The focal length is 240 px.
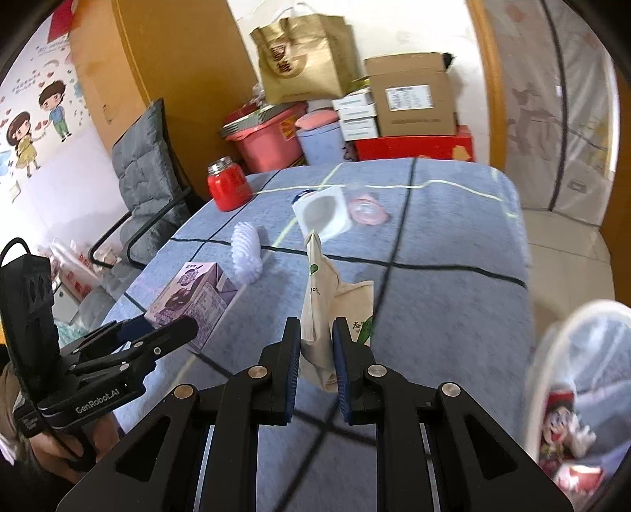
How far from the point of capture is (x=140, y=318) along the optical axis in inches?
6.83

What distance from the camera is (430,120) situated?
0.57 m

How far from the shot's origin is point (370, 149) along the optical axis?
727 millimetres

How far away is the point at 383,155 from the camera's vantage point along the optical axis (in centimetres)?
72.1

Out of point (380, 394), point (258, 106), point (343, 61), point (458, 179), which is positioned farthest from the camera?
point (258, 106)

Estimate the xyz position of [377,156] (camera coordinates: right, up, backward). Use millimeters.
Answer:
(214, 364, -738)

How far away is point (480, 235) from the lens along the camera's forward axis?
221mm

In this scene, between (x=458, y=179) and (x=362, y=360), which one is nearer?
(x=362, y=360)

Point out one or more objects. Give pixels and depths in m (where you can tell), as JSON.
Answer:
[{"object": "white-lined trash bin", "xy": [572, 355]}, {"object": "crumpled white paper bag", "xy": [335, 307], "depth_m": 0.141}, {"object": "pink lid", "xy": [367, 213], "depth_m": 0.285}, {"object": "tipped yogurt cup", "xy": [323, 215], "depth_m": 0.296}, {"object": "red jar", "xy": [229, 185], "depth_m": 0.451}, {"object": "grey chair", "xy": [146, 177], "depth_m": 0.544}]

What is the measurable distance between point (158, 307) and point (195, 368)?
0.08 metres

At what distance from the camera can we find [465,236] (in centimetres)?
22.5

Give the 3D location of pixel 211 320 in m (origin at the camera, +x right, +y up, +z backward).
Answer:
(-0.083, -0.045, -0.181)

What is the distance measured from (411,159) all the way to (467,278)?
30.9cm

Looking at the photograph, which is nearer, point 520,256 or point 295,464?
point 295,464

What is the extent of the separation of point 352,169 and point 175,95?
0.71 m

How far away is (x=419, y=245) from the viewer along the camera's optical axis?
0.793 feet

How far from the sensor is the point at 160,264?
40.7 cm

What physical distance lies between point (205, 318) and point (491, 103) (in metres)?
0.96
